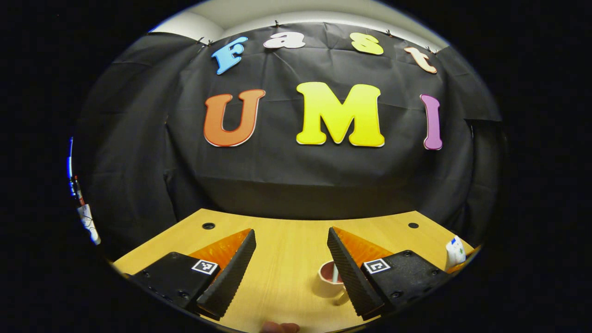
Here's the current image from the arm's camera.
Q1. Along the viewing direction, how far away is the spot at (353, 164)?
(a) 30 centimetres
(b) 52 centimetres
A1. (b)

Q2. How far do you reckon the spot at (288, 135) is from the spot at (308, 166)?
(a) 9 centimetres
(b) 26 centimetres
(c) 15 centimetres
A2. (c)

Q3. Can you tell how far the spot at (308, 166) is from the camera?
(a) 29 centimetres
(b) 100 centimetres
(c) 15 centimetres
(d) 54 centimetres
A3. (d)

